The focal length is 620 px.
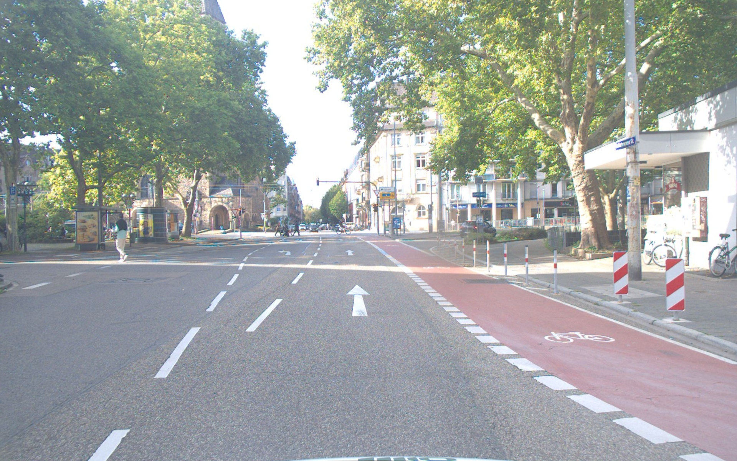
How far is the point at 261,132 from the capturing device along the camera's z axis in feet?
171

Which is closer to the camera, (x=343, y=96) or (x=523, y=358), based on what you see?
(x=523, y=358)

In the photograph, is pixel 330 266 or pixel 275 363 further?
pixel 330 266

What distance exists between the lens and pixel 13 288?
48.7 feet

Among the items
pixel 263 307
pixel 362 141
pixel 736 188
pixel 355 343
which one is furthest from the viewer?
pixel 362 141

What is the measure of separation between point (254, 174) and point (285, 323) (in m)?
62.0

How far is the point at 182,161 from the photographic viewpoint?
161 ft

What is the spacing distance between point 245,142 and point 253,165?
822 centimetres

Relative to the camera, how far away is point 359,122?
27407 mm

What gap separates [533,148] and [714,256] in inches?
1305

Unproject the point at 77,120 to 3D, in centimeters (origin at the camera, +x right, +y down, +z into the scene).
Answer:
(-1517, -519, 3164)

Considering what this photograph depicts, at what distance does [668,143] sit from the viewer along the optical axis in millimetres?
16179

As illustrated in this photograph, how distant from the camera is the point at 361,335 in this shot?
830 cm

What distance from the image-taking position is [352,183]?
2658 inches

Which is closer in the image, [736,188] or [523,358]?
[523,358]

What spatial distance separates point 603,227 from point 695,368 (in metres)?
17.0

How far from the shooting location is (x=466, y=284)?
14996mm

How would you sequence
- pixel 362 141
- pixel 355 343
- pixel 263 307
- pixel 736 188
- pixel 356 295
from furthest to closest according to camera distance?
pixel 362 141 → pixel 736 188 → pixel 356 295 → pixel 263 307 → pixel 355 343

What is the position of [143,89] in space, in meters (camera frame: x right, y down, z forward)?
(-13.10, -7.42, 35.11)

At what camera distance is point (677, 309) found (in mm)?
9301

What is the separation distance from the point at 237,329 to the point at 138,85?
34194 mm

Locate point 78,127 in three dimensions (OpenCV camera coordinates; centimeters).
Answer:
(-1520, -485, 3176)

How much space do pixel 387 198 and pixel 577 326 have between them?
51.2m
